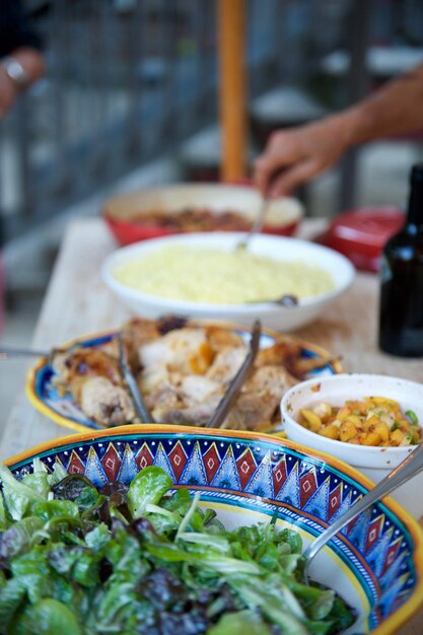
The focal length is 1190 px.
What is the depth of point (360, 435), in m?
1.13
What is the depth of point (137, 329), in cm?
146.9
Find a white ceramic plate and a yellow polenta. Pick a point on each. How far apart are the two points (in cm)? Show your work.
White ceramic plate: at (245, 309), depth ≈ 150.6 cm
Yellow polenta: at (220, 276), depth ≈ 163.2 cm
Difference across the image ≈ 5.6 cm
Depth difference = 163.2 - 150.6 = 12.6 cm
Straight-line distance = √(difference across the image² + depth difference²) = √(5.6² + 12.6²) = 13.8 cm
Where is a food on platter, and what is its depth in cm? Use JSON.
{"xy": [183, 373], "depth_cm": 137.9}
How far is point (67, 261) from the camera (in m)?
2.01
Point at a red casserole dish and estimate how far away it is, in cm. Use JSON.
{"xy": [194, 200], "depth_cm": 215.7}
